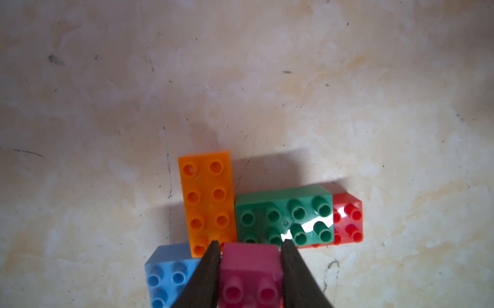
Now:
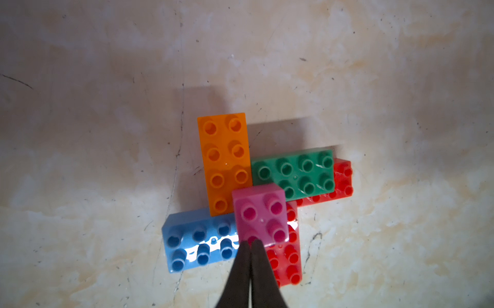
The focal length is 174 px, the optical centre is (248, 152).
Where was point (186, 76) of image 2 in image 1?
[165, 119]
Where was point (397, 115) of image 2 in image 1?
[424, 111]
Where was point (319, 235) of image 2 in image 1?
[336, 263]
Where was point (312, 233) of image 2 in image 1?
[326, 262]
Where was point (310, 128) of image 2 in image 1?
[307, 146]
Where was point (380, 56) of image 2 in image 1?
[389, 43]
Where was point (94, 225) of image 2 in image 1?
[109, 267]
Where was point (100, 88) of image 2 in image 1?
[94, 146]
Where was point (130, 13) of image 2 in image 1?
[106, 71]
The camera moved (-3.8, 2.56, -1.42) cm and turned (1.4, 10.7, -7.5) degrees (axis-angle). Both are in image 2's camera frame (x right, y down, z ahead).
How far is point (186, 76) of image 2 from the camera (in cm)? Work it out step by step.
In image 1: (165, 119)
Lens distortion: small, but non-square pixels can throw off triangulation
Depth by eye ≈ 14.1 cm
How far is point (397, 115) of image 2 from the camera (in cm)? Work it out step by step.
In image 1: (424, 111)
Lens distortion: small
Without the rotation = (424, 111) rotated by (-1.4, -10.7, 7.5) degrees = (371, 139)
Parallax in x = 371 - 397 = -26 px
Pixels from centre = 371 - 248 = 123 px
Depth = (focal length · move right - pixels from centre · move ahead) / parallax = (174 · (-3.8) - 123 · (-1.42)) / (-26) = (-661.2 - (-174.66)) / (-26) = -486.54 / (-26) = 18.7 cm
